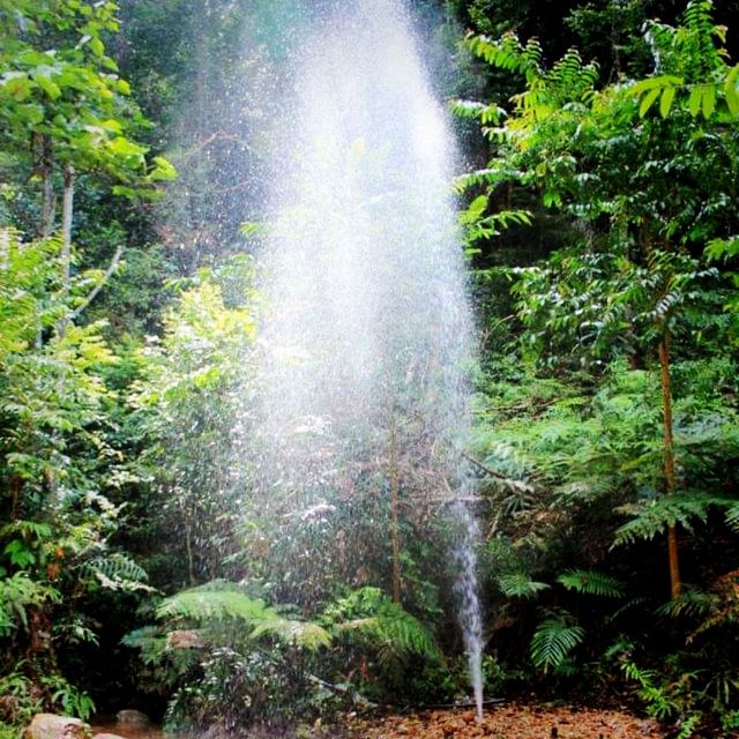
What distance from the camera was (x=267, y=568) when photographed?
4102 mm

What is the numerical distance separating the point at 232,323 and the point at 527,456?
95.4 inches

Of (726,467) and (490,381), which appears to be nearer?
(726,467)

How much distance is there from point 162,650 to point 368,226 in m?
3.24

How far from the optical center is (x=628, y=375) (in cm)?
525

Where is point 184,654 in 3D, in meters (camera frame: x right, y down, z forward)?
(-1.22, 1.87, 3.93)

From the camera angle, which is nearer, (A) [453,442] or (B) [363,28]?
(A) [453,442]

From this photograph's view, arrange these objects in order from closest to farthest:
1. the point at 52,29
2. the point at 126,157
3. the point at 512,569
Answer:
the point at 126,157
the point at 512,569
the point at 52,29

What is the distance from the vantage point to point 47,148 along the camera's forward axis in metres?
3.38

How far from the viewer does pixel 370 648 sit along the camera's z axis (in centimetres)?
382

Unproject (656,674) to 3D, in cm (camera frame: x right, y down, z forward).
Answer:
(159, 170, 332)

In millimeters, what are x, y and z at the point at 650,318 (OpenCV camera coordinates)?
(1605, -293, 3418)

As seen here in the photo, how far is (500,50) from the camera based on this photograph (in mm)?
3826

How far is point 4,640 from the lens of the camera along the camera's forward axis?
12.3 feet

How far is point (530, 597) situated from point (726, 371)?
194 cm

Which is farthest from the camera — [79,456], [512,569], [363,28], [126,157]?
[363,28]

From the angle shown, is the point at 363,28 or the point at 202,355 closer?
the point at 202,355

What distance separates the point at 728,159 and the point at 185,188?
27.1 ft

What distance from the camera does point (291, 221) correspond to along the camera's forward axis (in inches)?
179

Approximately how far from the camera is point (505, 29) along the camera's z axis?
7652 millimetres

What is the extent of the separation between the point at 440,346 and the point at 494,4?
5837mm

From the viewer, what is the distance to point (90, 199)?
337 inches

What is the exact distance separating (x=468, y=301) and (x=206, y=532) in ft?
12.5
